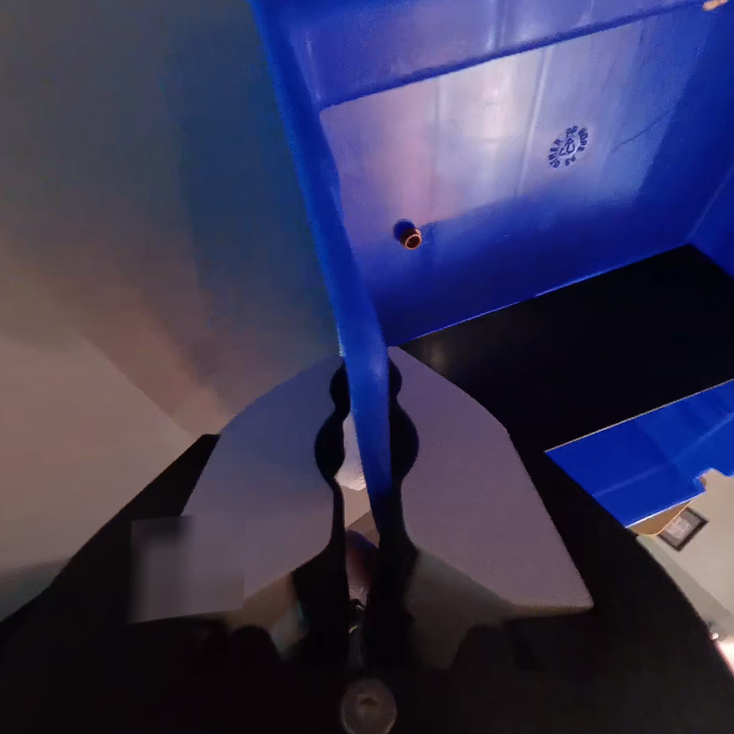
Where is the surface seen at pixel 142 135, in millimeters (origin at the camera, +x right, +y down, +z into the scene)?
(-51, -52, 108)

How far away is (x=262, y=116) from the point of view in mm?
122

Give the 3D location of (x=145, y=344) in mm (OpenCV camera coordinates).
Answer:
(-70, -6, 145)

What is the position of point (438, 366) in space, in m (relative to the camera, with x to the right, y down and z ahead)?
(0.030, 0.001, 0.190)

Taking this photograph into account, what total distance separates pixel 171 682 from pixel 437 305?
6.22 inches

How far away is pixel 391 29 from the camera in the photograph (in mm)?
75

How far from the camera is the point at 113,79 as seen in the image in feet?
0.325

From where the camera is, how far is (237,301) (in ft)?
0.510

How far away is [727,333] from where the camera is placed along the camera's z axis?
18.7 centimetres

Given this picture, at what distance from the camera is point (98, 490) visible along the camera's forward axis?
0.174 meters

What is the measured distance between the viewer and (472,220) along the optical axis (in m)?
0.162

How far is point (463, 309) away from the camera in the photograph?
0.644 ft

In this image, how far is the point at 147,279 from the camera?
0.432 ft
